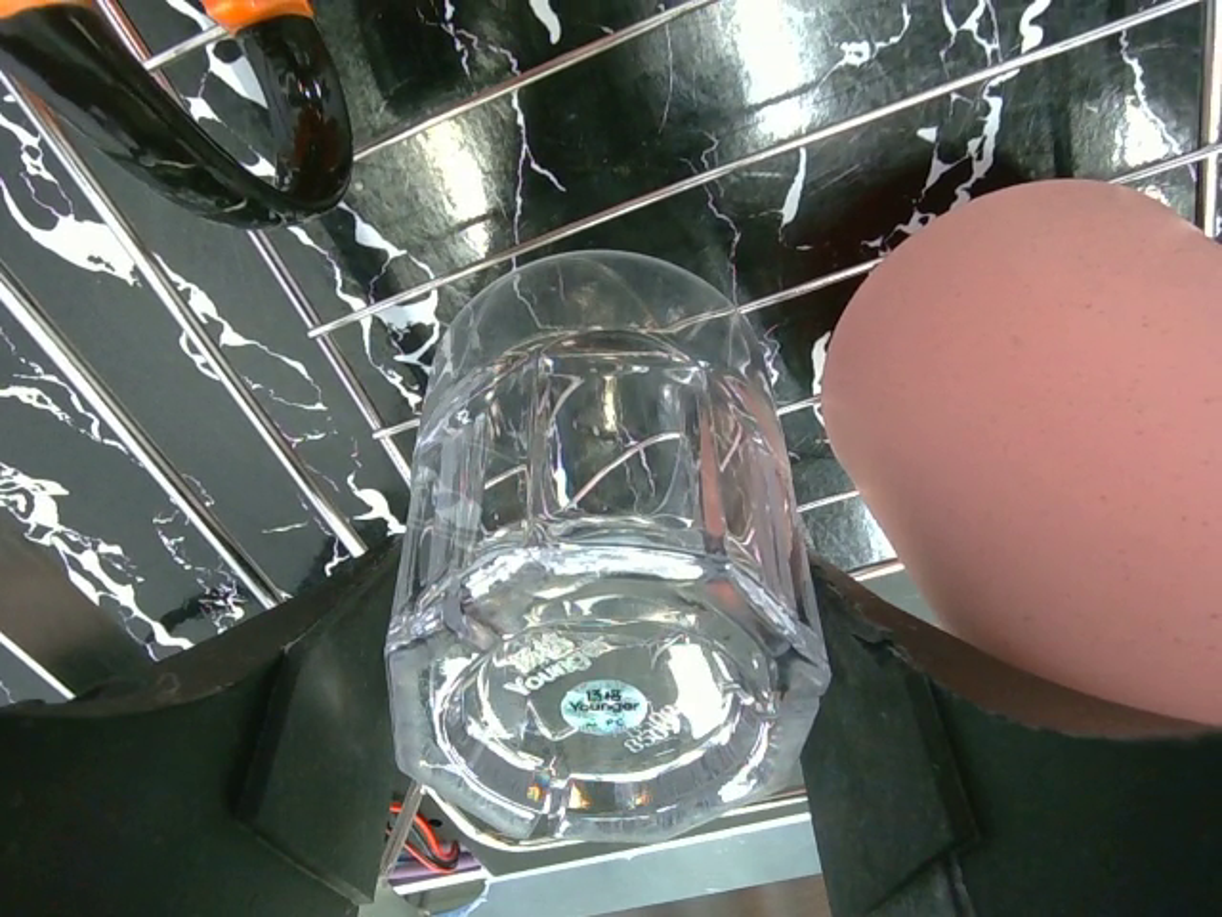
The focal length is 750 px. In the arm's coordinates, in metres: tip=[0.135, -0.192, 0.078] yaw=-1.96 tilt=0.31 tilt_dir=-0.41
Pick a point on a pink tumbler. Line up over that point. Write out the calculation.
Pink tumbler: at (1032, 440)
Spot straight below the gripper: (604, 562)
Offset right in the picture ≈ 0.061 m
Offset up in the picture ≈ 0.043 m
Picture right, in the arm's axes = (cos(yaw), sin(yaw)) = (cos(-1.96), sin(-1.96)) = (-0.379, -0.925)
Picture up, in the arm's axes = (-sin(yaw), cos(yaw)) = (0.925, -0.379)
Move = offset right × picture right + offset up × picture up = 0.061 × (-0.379, -0.925) + 0.043 × (0.925, -0.379) = (0.017, -0.073) m
Goal = tip + move = (0.135, -0.192) + (0.017, -0.073) = (0.152, -0.265) m
Length of the move = √(0.017² + (-0.073)²) = 0.075 m
Lined up to begin with (within 0.02 m)? 0.075 ≥ 0.02, so no
